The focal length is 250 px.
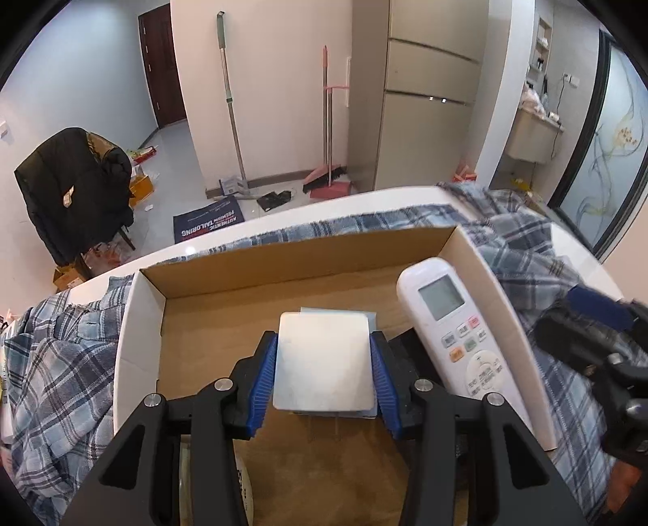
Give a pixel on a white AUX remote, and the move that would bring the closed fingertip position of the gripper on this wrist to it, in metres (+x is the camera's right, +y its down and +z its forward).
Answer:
[457, 328], offset (0.070, -0.006, -0.017)

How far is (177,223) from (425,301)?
5.075 ft

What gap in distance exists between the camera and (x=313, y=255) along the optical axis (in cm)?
16.5

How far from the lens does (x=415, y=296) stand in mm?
121

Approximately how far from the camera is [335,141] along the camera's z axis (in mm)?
1388

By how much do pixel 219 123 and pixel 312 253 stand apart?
138.2cm

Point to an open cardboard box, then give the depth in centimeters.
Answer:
[283,259], 16.2 centimeters

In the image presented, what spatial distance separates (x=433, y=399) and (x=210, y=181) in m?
1.662

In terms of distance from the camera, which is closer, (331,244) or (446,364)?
(446,364)

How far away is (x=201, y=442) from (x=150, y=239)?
5.299 ft

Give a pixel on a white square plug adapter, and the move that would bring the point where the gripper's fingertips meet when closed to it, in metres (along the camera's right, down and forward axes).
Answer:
(324, 359), offset (0.000, 0.004, -0.022)

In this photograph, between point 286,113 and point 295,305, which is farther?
point 286,113

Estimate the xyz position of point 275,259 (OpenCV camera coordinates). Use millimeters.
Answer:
(-32, -9, 161)

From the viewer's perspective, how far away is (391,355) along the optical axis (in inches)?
3.83

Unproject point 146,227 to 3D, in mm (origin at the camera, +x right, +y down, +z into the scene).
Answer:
(-1184, -308, 1338)

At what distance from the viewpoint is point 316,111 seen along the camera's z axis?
121.0cm

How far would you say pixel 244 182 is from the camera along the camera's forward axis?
1410 mm

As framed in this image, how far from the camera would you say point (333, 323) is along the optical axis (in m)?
0.118

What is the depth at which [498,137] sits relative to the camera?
1108 millimetres

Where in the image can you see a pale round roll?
[185, 487]

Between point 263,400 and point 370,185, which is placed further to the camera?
point 370,185

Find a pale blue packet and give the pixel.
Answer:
(372,322)
